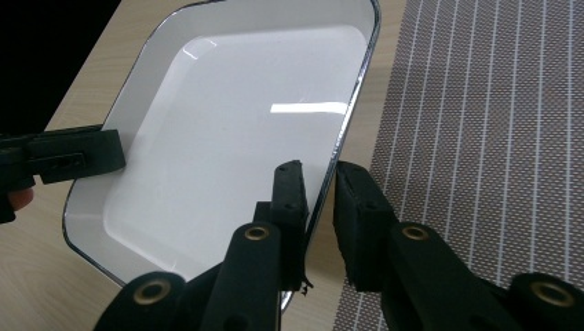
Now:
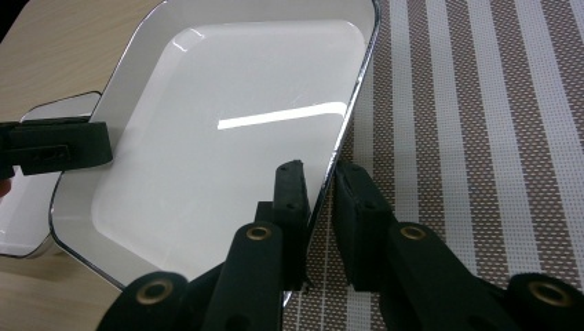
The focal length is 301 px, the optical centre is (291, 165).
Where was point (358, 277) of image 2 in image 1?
on the gripper
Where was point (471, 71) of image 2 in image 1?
out of view
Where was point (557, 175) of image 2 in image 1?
out of view
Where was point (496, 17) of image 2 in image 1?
out of view
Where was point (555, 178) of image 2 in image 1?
out of view
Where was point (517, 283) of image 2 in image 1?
on the gripper
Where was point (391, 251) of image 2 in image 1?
on the gripper
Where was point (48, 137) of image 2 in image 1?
moved
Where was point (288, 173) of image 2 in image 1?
on the gripper
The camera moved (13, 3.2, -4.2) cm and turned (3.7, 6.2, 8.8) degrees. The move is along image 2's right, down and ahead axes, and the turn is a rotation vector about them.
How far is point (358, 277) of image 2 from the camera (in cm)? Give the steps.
In image 1: it moves with the camera, so can't triangulate
Depth by eye ~ 7.5 cm
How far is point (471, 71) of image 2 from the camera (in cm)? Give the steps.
In image 1: out of view, so can't triangulate
Depth by eye ~ 16.7 cm
